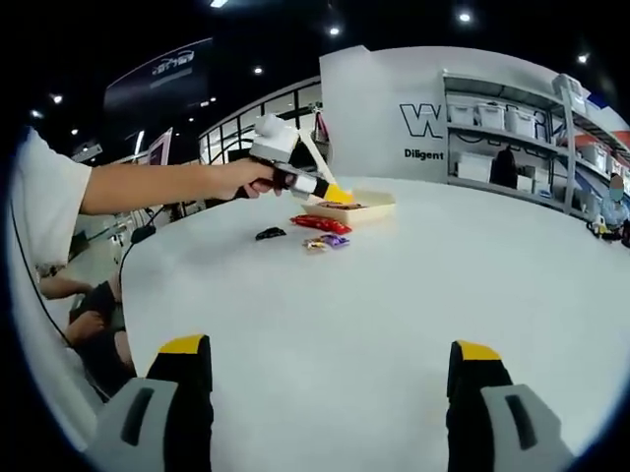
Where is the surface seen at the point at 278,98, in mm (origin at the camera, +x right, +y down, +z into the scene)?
(-958, -2941, 3238)

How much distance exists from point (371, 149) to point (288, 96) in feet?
7.089

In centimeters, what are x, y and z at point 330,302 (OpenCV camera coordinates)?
(0.3, 5.2, 19.4)

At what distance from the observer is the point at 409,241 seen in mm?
307

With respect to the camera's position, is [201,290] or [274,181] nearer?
[201,290]

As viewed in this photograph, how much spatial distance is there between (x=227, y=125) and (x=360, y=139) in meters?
3.546

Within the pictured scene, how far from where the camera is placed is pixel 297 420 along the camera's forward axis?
0.297 feet

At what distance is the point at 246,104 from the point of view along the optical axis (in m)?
3.422

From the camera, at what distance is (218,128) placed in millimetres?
4115

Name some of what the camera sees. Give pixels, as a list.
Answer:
- container [352, 207]

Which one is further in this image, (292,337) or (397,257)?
(397,257)

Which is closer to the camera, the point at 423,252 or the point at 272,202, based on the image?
the point at 423,252

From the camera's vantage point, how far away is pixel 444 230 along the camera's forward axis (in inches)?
13.44

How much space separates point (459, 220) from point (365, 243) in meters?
0.250

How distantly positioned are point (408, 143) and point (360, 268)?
2.622 metres

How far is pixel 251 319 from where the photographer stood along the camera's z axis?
17.6cm

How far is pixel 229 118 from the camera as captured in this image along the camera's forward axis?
12.433 ft

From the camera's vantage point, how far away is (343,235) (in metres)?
0.342
